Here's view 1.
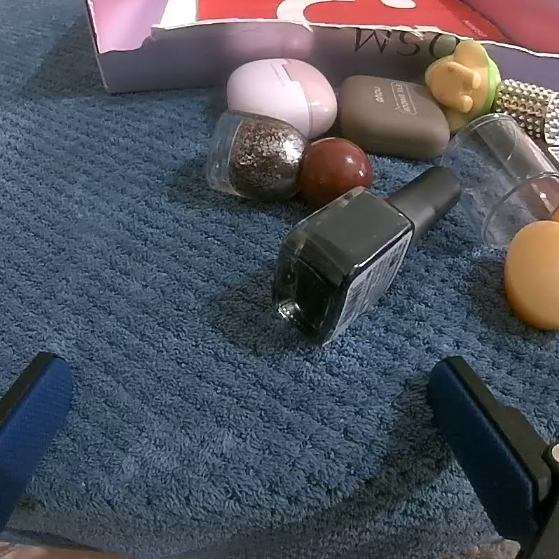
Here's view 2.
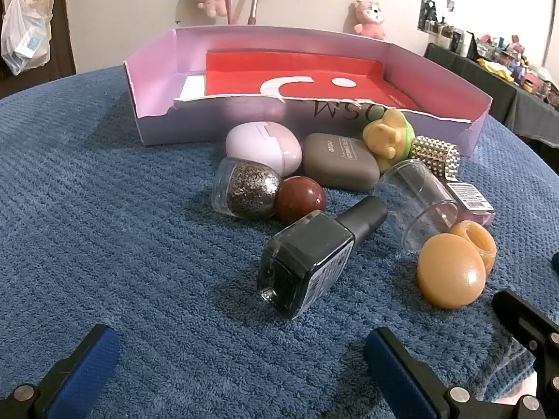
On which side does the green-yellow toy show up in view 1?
right
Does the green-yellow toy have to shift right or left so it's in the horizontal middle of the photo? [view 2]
left
